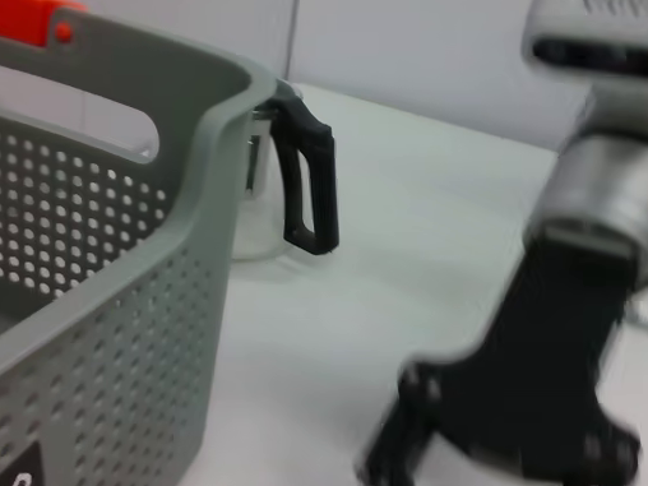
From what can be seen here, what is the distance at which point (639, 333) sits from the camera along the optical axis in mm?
553

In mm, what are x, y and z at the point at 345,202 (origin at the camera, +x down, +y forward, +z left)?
(-36, 673, -18)

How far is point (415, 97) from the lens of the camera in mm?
916

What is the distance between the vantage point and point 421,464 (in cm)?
40.6

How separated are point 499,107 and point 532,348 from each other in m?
0.628

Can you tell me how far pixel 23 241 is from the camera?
418mm

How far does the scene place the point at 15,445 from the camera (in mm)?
220

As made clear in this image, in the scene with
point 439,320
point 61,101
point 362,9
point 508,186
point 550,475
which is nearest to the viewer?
point 550,475

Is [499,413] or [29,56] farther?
[29,56]

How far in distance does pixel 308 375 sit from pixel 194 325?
156 mm

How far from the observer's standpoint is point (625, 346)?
0.535m

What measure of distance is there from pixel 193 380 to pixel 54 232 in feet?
0.430

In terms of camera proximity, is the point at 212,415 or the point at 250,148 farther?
the point at 250,148

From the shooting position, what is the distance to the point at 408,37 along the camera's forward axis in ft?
2.910

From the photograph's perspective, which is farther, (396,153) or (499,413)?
(396,153)

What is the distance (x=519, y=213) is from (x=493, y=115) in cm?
22.4

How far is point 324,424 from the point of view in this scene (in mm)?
423

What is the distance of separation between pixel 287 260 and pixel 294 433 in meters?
0.180

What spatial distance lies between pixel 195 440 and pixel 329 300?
0.187m

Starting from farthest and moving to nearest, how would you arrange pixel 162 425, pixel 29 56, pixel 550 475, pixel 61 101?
pixel 61 101, pixel 29 56, pixel 162 425, pixel 550 475

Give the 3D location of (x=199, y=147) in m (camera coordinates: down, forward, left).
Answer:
(-0.032, 0.260, 0.042)

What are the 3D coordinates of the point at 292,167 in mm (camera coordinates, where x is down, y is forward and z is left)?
(-51, 530, 21)

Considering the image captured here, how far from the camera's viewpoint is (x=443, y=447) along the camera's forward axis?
0.420 meters
